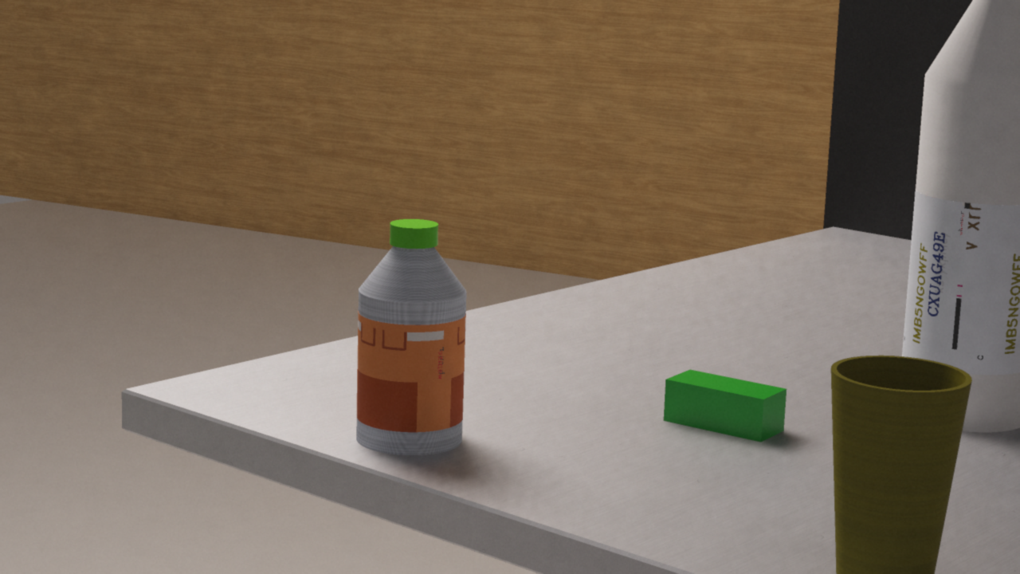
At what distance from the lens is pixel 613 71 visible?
17.210ft

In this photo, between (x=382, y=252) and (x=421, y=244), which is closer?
(x=421, y=244)

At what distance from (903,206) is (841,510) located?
39.13 inches

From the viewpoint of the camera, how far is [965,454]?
1.223m

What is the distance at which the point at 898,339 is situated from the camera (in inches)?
59.77

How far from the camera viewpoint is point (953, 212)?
124.7cm

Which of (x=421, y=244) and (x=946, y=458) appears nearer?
(x=946, y=458)

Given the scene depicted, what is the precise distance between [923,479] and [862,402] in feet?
0.166

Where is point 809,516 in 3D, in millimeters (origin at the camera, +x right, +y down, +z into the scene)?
(173, 133, 1093)

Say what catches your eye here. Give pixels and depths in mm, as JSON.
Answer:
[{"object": "bottle", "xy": [411, 347], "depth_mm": 1165}]

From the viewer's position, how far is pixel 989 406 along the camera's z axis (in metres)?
1.268

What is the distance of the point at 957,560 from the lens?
1.033 metres

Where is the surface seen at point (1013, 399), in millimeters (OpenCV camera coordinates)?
(339, 75, 1274)

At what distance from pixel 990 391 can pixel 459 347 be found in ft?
1.193

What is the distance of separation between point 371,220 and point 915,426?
4.798 m

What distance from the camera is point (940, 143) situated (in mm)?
1248

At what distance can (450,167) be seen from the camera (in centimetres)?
553.9

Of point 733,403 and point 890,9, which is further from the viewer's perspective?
point 890,9
